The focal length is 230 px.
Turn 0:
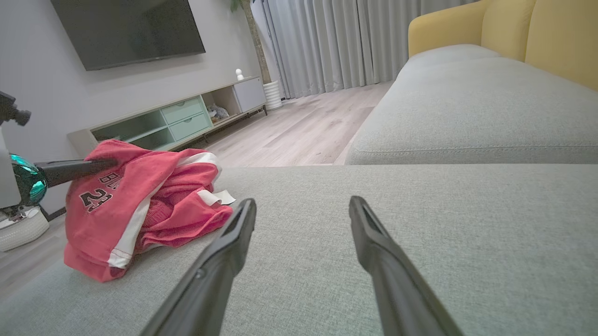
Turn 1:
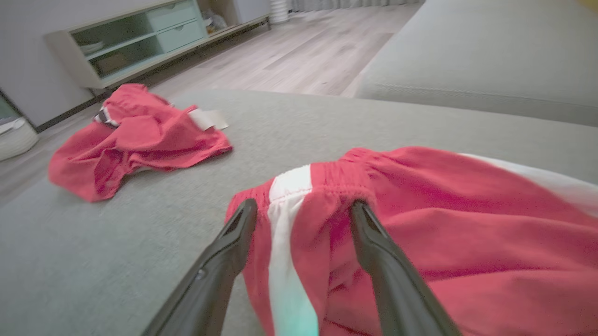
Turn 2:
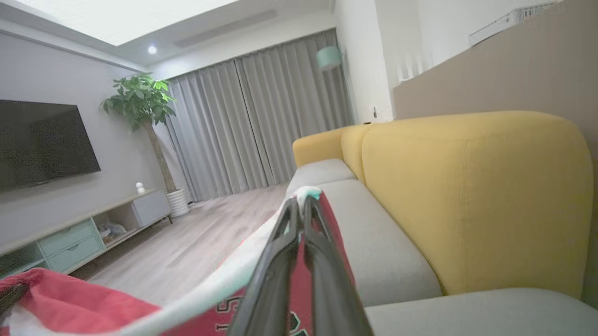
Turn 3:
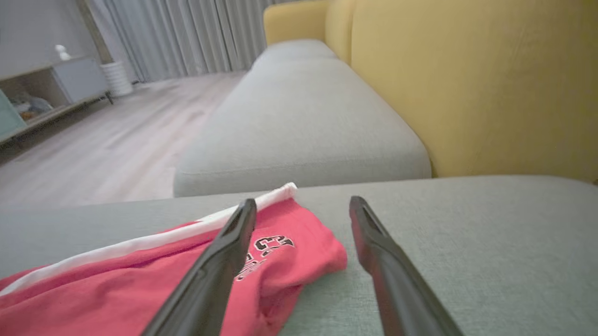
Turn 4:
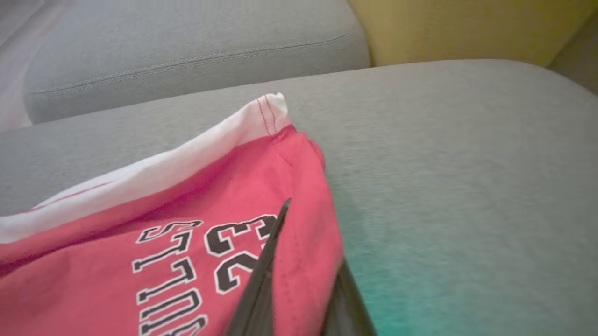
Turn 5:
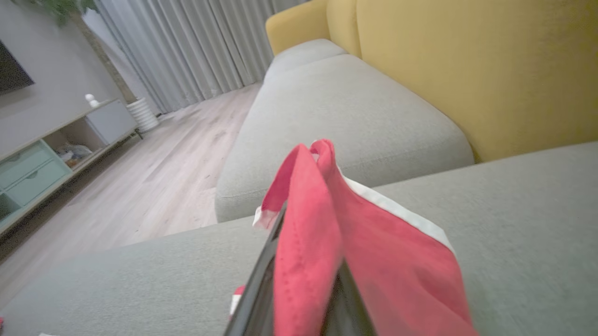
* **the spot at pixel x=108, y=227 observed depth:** 1.27 m.
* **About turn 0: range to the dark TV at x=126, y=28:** 1.86 m.
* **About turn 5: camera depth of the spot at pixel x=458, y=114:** 0.49 m.
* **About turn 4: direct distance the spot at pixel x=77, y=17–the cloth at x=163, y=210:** 0.49 m.
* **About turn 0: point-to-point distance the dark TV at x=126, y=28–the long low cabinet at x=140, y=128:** 0.83 m.
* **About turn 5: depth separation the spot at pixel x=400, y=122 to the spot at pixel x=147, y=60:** 2.64 m.
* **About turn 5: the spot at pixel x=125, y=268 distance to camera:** 0.34 m.
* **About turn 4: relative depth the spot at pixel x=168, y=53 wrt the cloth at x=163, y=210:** 0.19 m.
